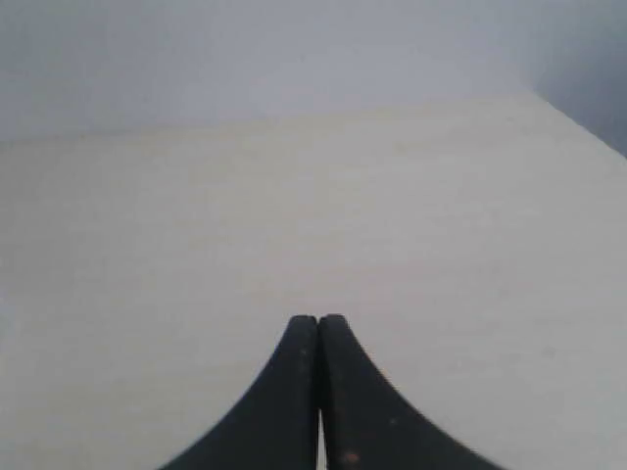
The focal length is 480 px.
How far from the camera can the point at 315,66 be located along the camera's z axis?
2.116 ft

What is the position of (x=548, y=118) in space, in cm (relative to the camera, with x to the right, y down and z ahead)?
(30.5, -12.5, 63.1)

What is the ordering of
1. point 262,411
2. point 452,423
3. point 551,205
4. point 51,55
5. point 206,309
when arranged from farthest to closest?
point 51,55 → point 551,205 → point 206,309 → point 452,423 → point 262,411

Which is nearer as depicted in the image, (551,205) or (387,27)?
(551,205)

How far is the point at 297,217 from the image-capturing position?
0.481 m

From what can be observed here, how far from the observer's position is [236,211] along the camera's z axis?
497mm

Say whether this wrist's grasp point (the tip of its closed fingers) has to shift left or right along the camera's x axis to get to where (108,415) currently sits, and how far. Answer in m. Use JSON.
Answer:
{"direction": "left", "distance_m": 0.132}

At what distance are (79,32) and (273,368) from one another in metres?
0.623

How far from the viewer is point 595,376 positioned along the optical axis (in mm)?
315

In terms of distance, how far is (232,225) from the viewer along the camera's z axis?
1.562 ft

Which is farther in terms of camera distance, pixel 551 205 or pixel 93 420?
pixel 551 205

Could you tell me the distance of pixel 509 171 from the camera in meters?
0.528

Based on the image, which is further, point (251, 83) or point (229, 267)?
point (251, 83)

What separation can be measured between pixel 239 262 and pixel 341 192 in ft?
0.474

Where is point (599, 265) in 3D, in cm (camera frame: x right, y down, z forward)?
(23.4, 4.1, 39.8)

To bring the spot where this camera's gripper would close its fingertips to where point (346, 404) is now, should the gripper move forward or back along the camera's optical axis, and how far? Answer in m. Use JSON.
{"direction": "back", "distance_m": 0.043}

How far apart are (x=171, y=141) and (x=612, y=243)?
20.02 inches

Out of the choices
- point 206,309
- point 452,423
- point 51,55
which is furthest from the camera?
point 51,55

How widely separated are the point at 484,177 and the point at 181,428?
0.384 metres

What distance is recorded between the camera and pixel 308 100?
0.672 m

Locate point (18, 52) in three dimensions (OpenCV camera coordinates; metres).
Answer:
(-0.359, -0.199, 0.595)

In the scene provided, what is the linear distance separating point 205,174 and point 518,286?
0.353m

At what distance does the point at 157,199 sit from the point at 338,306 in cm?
25.4

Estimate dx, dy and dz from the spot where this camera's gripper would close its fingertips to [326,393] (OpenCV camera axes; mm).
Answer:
(1, 0, -28)

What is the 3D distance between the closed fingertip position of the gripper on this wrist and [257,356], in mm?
237

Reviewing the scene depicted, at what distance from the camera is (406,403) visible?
7.9cm

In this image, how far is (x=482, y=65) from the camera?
667 mm
